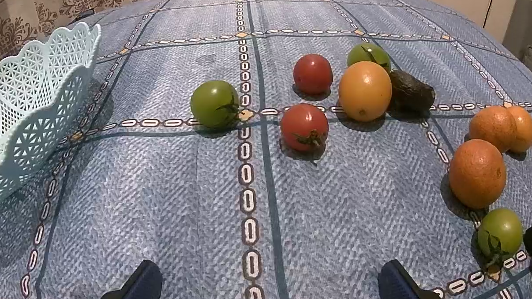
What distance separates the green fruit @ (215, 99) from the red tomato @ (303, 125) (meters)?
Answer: 0.053 meters.
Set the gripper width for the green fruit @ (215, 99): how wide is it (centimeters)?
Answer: 2.8 centimeters.
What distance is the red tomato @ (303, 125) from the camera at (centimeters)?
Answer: 13.8 centimeters.
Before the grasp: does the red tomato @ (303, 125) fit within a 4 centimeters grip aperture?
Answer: Yes.
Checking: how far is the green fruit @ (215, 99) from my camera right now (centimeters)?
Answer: 14.7 centimeters.
